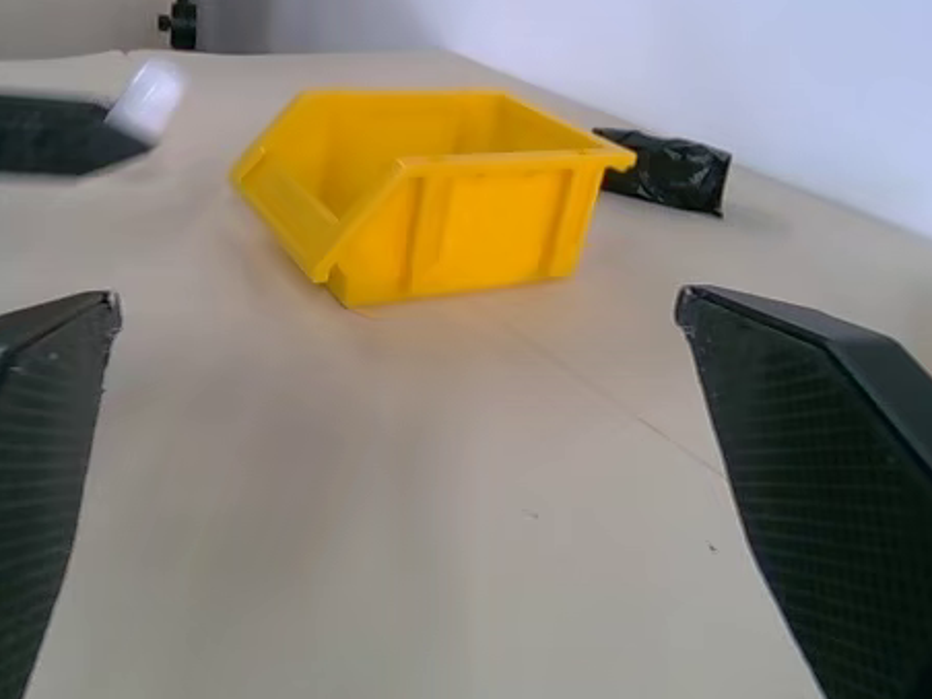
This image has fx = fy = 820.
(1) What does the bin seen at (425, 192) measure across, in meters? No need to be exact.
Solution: Probably around 0.19 meters.
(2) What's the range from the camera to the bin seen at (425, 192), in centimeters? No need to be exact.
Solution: Close to 38 centimeters.
